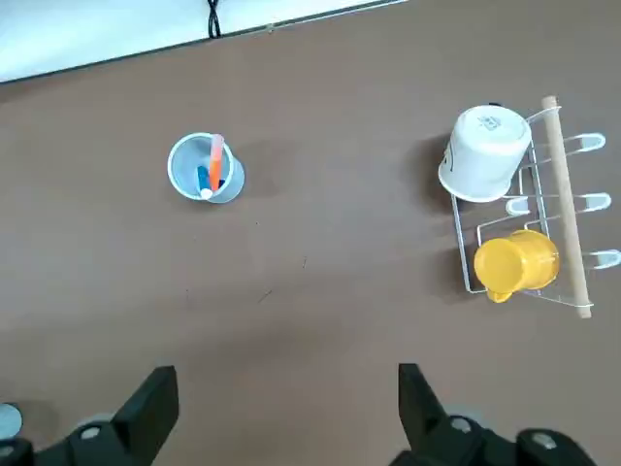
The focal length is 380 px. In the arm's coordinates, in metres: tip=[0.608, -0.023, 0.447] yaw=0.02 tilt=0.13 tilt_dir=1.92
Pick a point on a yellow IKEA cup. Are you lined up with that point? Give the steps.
Yellow IKEA cup: pixel (520, 261)
Going straight down, the gripper lands at: (319, 270)
Offset right in the image ≈ 0.231 m
Offset up in the image ≈ 0.024 m
Image right, in the arm's axes = (cos(yaw), sin(yaw)) = (cos(0.02), sin(0.02)) = (1.000, 0.020)
Image up, in the arm's axes = (-sin(yaw), cos(yaw)) = (-0.020, 1.000)
Move = offset right × image right + offset up × image up = 0.231 × (1.000, 0.020) + 0.024 × (-0.020, 1.000) = (0.231, 0.029) m
New position = tip + move = (0.608, -0.023) + (0.231, 0.029) = (0.839, 0.006) m
Distance to move = √(0.231² + 0.029²) = 0.233 m
Lined up (within 0.02 m)? 0.233 ≥ 0.02, so no
